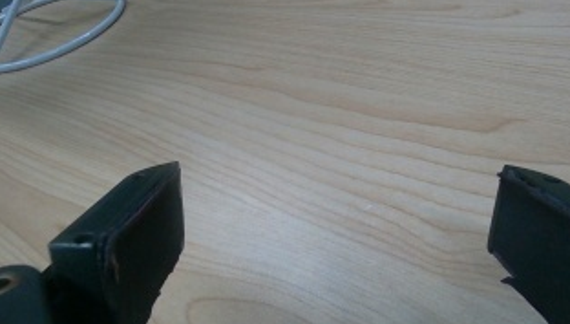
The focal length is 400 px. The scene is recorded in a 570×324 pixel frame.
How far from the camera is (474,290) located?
120mm

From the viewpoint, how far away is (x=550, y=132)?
6.23 inches

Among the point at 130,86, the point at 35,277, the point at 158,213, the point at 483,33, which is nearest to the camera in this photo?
the point at 35,277

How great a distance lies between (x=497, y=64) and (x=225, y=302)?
170 mm

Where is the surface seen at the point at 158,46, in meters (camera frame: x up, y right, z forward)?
(0.080, -0.088, 0.279)

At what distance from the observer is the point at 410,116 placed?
0.181 metres

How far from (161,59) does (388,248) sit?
19.9cm

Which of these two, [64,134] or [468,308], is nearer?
[468,308]

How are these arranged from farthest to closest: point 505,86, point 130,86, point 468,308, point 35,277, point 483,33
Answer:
point 130,86, point 483,33, point 505,86, point 468,308, point 35,277

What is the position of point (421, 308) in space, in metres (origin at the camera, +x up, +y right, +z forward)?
(-0.045, 0.042, 0.119)

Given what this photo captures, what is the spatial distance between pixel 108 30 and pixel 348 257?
0.904ft

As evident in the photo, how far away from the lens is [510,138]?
0.160 metres

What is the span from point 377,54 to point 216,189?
119mm

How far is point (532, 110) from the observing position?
16.9 cm

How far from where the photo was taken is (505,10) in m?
0.230

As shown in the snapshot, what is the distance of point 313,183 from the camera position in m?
0.163

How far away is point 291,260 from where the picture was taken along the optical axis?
0.140m

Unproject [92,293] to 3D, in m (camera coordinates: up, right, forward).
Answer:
(-0.021, -0.031, 0.064)

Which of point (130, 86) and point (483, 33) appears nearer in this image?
point (483, 33)

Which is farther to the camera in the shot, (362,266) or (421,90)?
(421,90)

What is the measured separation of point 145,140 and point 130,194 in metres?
0.134

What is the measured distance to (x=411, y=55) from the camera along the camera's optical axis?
8.44 inches

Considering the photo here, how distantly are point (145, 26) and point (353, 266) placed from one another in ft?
0.840
